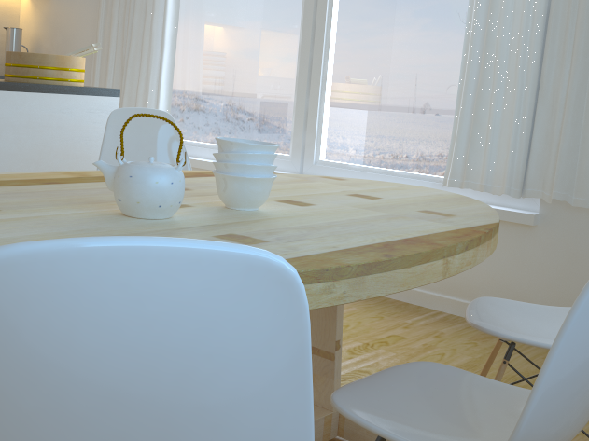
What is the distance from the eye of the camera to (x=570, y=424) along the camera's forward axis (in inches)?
52.6

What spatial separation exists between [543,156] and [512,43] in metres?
0.52

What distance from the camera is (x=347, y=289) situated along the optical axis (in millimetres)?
1408

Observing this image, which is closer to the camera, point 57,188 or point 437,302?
point 57,188

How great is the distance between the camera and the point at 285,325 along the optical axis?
0.63 m

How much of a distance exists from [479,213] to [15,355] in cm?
180

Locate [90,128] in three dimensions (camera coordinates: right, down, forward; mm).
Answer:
(-957, -431, 3791)

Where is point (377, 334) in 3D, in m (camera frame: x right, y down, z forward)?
(0.35, 0.48, 3.62)

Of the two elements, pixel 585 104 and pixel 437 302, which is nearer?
pixel 585 104

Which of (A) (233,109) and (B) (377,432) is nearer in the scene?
(B) (377,432)

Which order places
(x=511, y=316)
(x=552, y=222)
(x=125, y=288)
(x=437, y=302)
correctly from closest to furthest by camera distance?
(x=125, y=288), (x=511, y=316), (x=552, y=222), (x=437, y=302)

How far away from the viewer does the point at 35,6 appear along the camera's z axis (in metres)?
5.92

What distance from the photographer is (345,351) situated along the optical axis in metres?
3.33

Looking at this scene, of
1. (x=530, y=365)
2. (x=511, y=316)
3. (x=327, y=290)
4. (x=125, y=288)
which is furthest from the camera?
(x=530, y=365)

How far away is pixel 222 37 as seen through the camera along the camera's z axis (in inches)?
195

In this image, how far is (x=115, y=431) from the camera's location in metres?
0.60

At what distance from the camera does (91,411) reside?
586 millimetres

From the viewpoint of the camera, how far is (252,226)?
1692mm

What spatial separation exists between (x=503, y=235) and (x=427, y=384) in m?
2.37

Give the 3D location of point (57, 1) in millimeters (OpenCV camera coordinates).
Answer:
(-1707, -1579, 5751)

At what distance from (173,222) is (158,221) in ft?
0.10

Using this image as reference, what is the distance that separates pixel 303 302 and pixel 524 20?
3.30m

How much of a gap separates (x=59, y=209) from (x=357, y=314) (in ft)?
7.88
